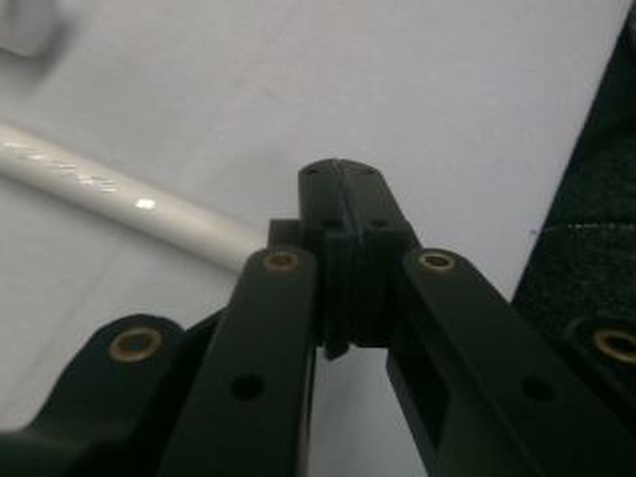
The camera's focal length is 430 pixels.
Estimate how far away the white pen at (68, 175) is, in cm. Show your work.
Physical span ~ 1.3 cm
Opposite edges: (60, 197), (77, 155)
Apparent span = sqrt((77 - 60)**2 + (197 - 155)**2) = 45 px
Distance from the camera = focal length * physical span / apparent span = 430 * 1.3 / 45 = 12.4 cm
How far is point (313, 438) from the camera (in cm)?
11.6
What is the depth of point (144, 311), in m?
0.118
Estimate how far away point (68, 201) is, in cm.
12.3
